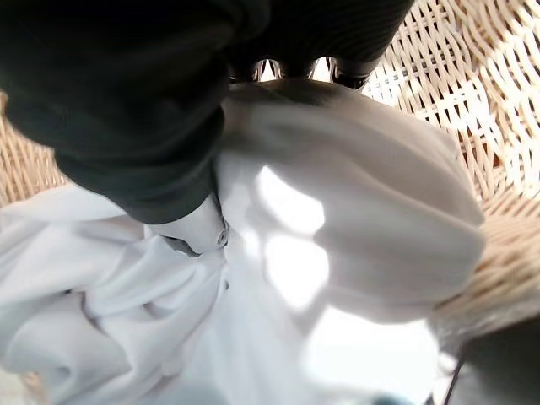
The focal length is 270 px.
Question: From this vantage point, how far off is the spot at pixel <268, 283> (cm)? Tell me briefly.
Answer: Approximately 9.4 cm.

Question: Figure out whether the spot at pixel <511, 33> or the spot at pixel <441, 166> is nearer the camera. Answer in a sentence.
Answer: The spot at pixel <441, 166> is closest.

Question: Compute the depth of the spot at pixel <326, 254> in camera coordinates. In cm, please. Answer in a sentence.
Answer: It's 8.3 cm away.

